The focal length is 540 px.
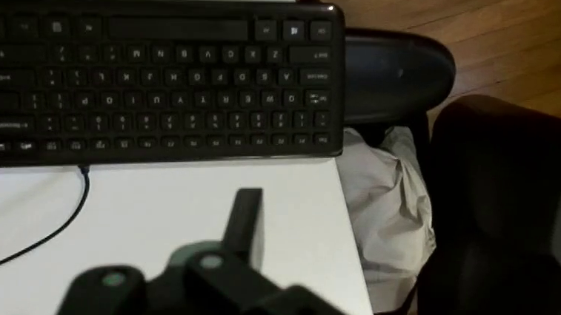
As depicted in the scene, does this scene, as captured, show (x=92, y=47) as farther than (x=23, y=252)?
No

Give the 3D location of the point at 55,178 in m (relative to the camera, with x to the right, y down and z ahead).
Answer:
(-0.200, 0.019, 0.492)

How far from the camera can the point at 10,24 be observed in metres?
0.433

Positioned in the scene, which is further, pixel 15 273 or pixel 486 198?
pixel 486 198

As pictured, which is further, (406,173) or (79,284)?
(406,173)

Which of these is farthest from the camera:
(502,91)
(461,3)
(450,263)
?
(502,91)

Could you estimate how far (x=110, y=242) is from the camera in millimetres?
516

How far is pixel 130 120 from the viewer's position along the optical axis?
0.461 metres

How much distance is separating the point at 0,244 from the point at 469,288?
60.6cm

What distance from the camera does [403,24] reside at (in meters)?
1.224

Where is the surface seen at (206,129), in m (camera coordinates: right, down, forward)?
(-0.064, -0.025, 0.475)

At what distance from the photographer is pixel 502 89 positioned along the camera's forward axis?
51.53 inches

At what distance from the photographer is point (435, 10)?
1.225 meters

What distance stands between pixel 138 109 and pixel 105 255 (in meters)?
0.150

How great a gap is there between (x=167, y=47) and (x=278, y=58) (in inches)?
3.62

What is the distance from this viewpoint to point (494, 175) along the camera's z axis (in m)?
0.651

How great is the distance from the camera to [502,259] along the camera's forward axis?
0.687 metres

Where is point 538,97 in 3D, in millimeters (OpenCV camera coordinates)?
(643, -151, 1328)

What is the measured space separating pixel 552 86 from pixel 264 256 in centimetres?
108.0

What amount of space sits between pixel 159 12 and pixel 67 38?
0.074 meters

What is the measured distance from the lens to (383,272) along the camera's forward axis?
0.805 metres

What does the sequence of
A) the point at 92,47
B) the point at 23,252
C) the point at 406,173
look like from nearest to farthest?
the point at 92,47 → the point at 23,252 → the point at 406,173

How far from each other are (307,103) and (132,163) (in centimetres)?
16.1
